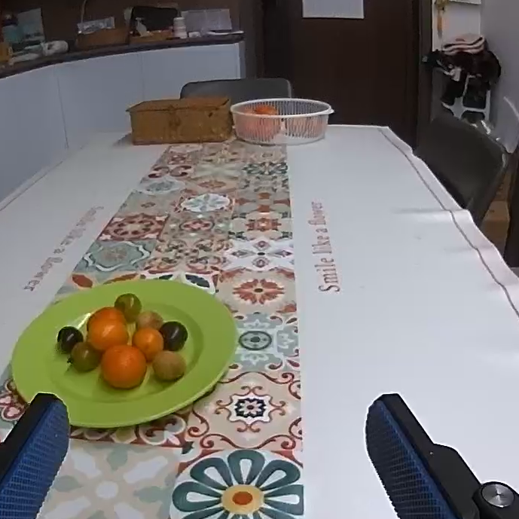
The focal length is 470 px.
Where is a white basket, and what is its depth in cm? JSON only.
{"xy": [288, 120], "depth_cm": 105.0}
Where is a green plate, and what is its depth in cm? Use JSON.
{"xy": [41, 368], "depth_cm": 41.3}
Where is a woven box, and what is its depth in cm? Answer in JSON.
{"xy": [166, 120], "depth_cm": 113.9}
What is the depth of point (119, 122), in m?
2.10
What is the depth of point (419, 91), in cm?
216.3
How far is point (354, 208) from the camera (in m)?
0.72
